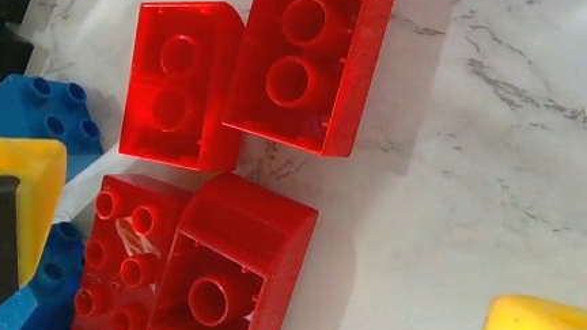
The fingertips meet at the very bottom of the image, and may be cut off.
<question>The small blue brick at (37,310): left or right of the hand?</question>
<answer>left</answer>
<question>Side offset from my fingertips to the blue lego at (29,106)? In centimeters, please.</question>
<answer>left 6.6 cm</answer>
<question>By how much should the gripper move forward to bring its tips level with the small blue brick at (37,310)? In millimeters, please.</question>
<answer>58 mm</answer>
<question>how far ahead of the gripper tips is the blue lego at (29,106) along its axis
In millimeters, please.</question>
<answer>98 mm</answer>
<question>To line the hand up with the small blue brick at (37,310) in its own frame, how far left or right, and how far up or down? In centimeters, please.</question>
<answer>left 5.9 cm, down 5.6 cm</answer>
